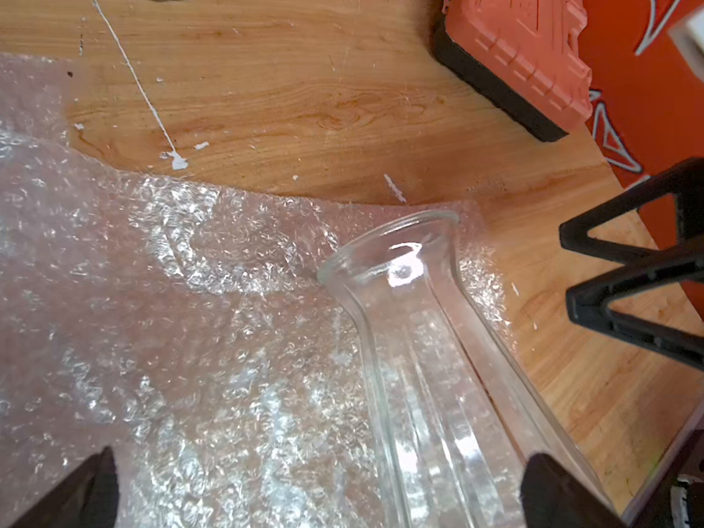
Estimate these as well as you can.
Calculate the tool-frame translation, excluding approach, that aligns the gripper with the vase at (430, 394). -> Go 7.3 centimetres to the right and 13.0 centimetres down.
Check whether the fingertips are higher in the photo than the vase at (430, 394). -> No.
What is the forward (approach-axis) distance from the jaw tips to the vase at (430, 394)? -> Close to 14.7 centimetres.
